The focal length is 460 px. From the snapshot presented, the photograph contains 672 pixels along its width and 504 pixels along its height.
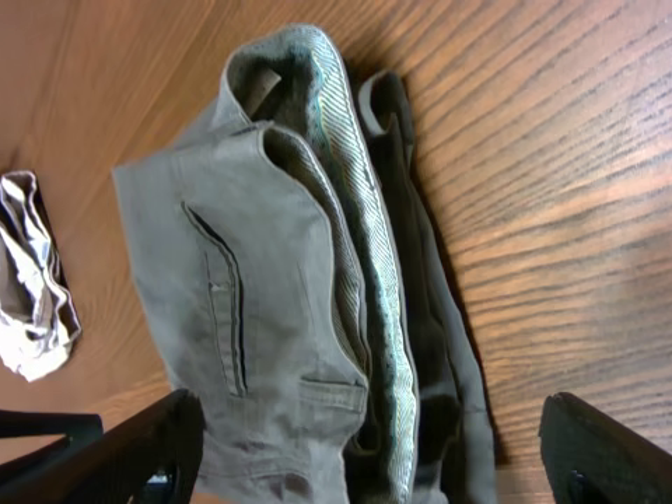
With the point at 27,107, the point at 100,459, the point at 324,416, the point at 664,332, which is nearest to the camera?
the point at 100,459

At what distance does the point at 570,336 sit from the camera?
0.19 meters

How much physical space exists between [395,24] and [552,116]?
0.10 metres

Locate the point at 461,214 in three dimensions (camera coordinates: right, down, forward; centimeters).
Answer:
(6.2, -1.8, 22.0)

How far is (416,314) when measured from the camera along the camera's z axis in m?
0.22

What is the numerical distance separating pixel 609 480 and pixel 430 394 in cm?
16.2

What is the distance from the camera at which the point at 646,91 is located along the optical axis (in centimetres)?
15.9

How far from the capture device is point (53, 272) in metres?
0.64

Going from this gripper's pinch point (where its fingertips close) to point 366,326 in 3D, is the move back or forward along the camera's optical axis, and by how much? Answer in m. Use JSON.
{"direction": "forward", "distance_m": 0.113}

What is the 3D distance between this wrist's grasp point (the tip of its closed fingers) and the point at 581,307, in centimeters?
13.7

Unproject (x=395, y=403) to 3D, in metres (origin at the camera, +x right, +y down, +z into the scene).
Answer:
(0.027, 0.069, 0.205)

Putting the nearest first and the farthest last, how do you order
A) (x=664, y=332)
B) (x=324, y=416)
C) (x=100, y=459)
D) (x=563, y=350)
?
(x=100, y=459)
(x=664, y=332)
(x=563, y=350)
(x=324, y=416)

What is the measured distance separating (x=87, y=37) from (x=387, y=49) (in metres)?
0.38

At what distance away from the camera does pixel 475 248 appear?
0.22 metres

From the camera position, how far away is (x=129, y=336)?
1.730ft

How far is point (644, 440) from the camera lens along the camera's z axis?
0.07 metres

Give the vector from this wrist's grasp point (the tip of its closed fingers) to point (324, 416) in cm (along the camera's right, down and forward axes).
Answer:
(-1.3, 4.6, 12.8)

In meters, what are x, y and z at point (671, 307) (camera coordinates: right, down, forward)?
(0.130, 0.021, 0.165)

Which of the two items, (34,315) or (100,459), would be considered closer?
(100,459)

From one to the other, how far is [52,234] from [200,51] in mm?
431

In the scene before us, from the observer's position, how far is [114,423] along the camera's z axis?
2.020 feet

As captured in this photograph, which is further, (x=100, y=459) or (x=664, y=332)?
(x=664, y=332)

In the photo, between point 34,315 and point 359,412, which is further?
point 34,315

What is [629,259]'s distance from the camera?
0.17m

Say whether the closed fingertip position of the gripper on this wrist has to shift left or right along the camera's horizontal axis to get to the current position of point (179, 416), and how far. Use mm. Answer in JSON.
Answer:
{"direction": "left", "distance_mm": 36}

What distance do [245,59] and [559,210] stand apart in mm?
159

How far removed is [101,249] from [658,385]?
544 millimetres
